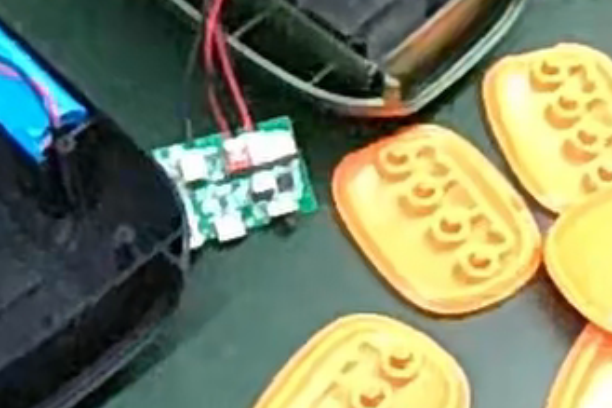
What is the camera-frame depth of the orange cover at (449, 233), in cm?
38.4
